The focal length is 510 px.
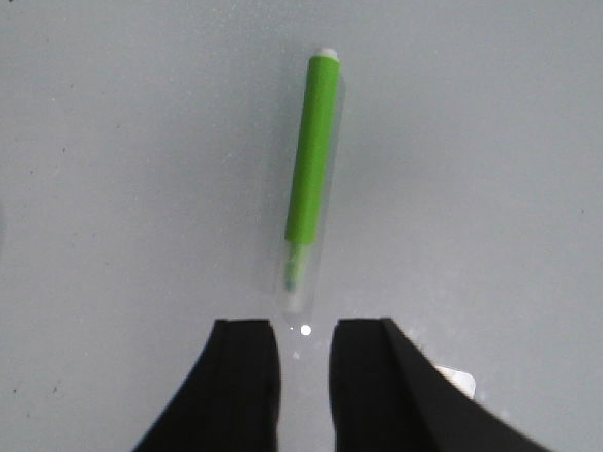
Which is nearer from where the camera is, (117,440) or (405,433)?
(405,433)

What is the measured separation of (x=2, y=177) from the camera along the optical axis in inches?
11.22

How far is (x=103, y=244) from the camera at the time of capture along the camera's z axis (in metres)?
0.28

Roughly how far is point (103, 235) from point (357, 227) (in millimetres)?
139

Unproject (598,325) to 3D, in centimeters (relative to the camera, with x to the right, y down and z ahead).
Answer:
(15.0, 5.0, 26.2)

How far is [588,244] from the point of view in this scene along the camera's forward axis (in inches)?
10.33

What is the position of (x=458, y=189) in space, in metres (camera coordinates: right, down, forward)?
(0.082, -0.019, 0.267)

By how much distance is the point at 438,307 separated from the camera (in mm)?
268

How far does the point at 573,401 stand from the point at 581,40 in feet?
0.60

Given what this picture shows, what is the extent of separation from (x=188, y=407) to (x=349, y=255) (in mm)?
194

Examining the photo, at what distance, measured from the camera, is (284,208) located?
274 millimetres

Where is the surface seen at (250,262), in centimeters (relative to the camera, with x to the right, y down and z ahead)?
(-2.7, 2.0, 27.5)

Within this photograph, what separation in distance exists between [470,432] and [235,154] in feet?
0.73

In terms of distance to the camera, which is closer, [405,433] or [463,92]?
[405,433]

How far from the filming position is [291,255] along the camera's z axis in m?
0.27

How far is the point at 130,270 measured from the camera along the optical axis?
0.28m

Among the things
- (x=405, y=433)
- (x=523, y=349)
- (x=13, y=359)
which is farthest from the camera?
(x=13, y=359)

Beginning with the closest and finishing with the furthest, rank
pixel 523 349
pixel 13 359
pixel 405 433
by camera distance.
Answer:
pixel 405 433 → pixel 523 349 → pixel 13 359

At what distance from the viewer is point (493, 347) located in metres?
0.27

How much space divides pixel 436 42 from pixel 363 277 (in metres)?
0.13

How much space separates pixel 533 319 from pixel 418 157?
10.1 cm

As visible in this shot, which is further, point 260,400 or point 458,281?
point 458,281

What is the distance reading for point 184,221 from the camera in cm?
27.8
